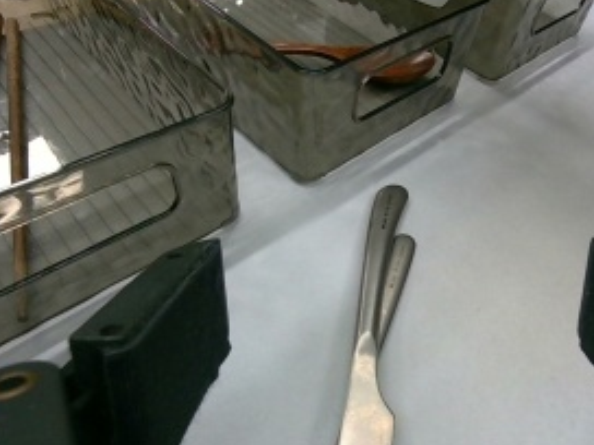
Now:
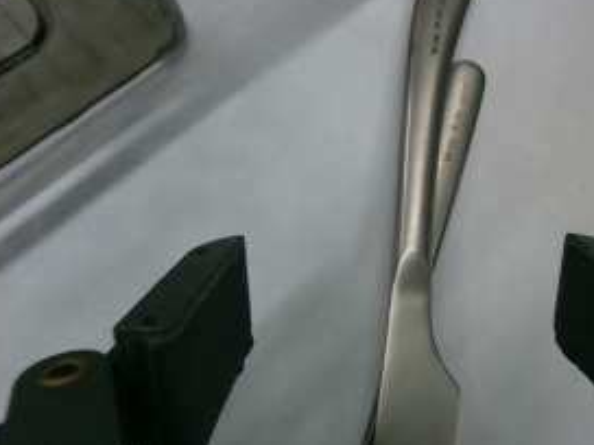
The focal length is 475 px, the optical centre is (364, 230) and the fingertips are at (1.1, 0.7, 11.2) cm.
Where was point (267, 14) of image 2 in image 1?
[287, 205]
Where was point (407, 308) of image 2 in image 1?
[362, 366]
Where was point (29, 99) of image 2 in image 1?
[142, 246]
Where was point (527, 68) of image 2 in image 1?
[442, 240]
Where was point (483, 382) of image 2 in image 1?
[415, 426]
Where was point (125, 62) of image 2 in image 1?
[202, 227]
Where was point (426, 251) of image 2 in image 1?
[376, 335]
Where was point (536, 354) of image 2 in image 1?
[451, 410]
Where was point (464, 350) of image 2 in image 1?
[401, 402]
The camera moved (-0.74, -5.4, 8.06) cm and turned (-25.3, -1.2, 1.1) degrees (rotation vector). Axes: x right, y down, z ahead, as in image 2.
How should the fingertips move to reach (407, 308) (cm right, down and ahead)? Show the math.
In image 1: (362, 366)
Lens distortion: small
Without the rotation = (362, 366) rotated by (25.3, 1.2, -1.1) degrees = (373, 152)
Disparity in y = 152 - 308 = -156 px
Pixels from centre = 152 - 230 = -78 px
Depth = (focal length × move down - pixels from centre × move ahead) / disparity = (475 × (-5.4) - (-78) × 8.06) / (-156) = (-2565 - (-628.68)) / (-156) = -1936.32 / (-156) = 12.4 cm
Right of the camera = (x - centre x) × depth / focal length = (407 - 364) × 12.4 / 475 = 1.1 cm
Down from the camera = (y - centre y) × depth / focal length = (308 - 230) × 12.4 / 475 = 2.0 cm
From the fingertips = (right, down, depth) - fingertips = (1.1, 2.0, 12.4) - (1.1, 0.7, 11.2) = (0.0, 1.3, 1.2) cm
Between the fingers? maybe
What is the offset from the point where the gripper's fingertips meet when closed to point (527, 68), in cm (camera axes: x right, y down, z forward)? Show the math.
In image 1: (442, 240)
Lens distortion: small
Without the rotation = (442, 240) rotated by (25.3, 1.2, -1.1) degrees = (458, 15)
Disparity in x = 458 - 527 = -69 px
Pixels from centre = 458 - 364 = 94 px
Depth = (focal length × move right - pixels from centre × move ahead) / disparity = (475 × (-0.74) - 94 × 8.06) / (-69) = (-351.5 - 757.64) / (-69) = -1109.14 / (-69) = 16.1 cm
Right of the camera = (x - centre x) × depth / focal length = (527 - 364) × 16.1 / 475 = 5.5 cm
Down from the camera = (y - centre y) × depth / focal length = (68 - 230) × 16.1 / 475 = -5.5 cm
From the fingertips = (right, down, depth) - fingertips = (5.5, -5.5, 16.1) - (1.1, 0.7, 11.2) = (4.4, -6.2, 4.9) cm
Between the fingers? no
